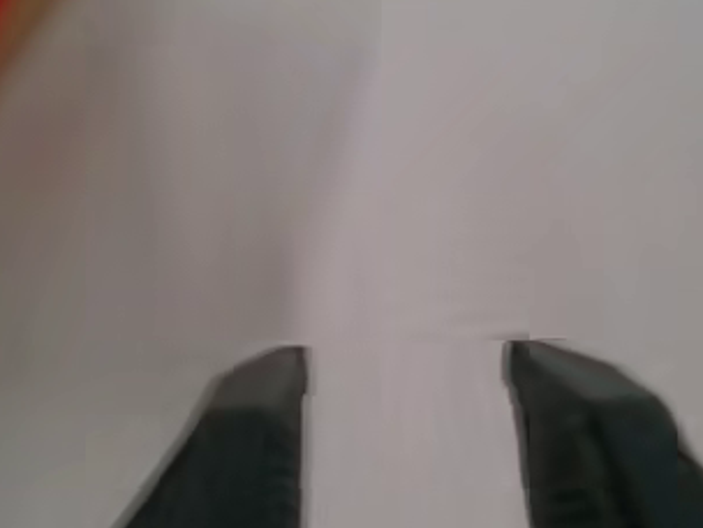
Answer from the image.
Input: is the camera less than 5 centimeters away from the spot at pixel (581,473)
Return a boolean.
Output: False
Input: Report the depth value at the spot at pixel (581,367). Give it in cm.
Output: 8.6 centimeters.
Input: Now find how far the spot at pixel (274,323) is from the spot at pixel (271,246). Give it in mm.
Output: About 23 millimeters, straight-line.
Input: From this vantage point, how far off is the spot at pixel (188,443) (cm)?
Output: 7.5 centimeters or so.
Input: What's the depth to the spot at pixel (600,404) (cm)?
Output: 7.5 centimeters or so.
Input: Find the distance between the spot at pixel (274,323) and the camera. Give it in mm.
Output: It's 205 millimeters away.
